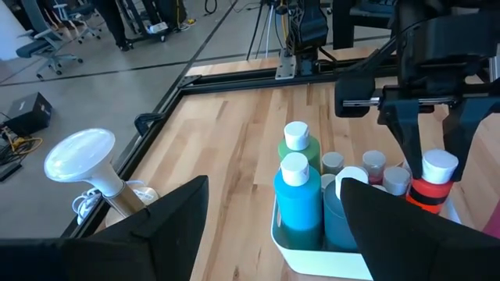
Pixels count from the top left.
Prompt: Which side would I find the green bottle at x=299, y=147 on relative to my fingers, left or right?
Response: right

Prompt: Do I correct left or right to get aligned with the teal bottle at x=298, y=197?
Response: right

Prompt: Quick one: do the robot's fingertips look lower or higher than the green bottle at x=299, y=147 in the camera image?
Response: lower

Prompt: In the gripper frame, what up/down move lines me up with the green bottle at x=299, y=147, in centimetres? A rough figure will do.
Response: 5 cm down

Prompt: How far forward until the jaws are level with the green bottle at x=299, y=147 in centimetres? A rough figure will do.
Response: around 17 cm

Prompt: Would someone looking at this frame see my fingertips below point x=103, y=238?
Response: no

